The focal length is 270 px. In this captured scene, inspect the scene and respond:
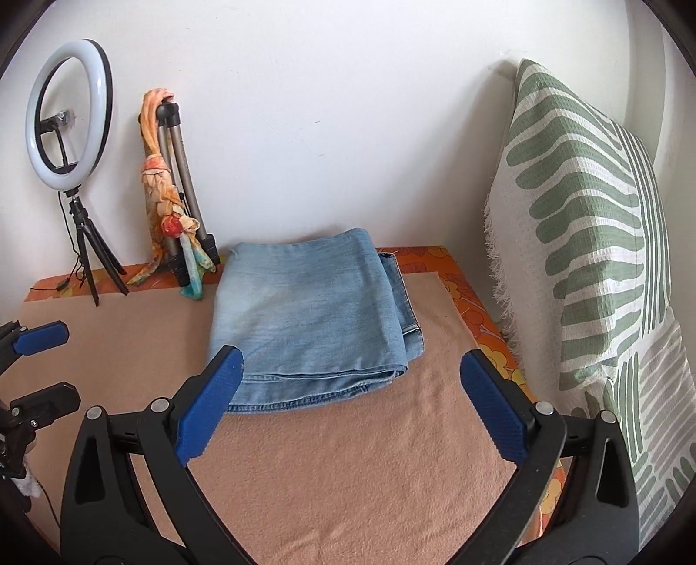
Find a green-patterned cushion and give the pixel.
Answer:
[591,226]

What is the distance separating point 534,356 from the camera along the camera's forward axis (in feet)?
1.06

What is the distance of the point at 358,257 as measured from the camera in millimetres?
384

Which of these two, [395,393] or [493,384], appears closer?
[493,384]

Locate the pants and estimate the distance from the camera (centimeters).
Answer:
(312, 313), 32.7 centimeters

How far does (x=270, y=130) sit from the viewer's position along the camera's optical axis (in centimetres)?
34.7

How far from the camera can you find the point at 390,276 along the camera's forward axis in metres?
0.40

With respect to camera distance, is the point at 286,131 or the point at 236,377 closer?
the point at 236,377

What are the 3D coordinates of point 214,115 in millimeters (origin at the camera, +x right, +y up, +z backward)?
(-202, 238, -312)

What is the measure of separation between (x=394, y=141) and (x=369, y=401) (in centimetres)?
37.8

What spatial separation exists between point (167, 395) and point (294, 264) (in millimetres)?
267

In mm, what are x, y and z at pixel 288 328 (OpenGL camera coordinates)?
(-74, -65, -313)

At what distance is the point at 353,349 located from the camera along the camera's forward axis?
0.29 m

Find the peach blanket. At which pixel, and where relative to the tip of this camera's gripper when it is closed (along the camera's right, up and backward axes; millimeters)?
[348, 469], offset (-3, -160, -89)

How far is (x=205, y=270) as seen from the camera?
1.322 feet

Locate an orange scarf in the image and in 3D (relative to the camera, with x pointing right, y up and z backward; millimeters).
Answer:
(162, 204), at (-251, 94, -287)

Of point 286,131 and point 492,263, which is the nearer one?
point 286,131

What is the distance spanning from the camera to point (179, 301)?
37.4cm

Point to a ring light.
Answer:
[69,114]

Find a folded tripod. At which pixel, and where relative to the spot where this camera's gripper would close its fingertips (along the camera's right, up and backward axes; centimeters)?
[187,172], offset (-24.0, 18.7, -19.2)

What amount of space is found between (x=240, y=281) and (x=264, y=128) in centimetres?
23.1

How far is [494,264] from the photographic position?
40.1 cm

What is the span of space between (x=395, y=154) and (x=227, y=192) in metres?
0.28
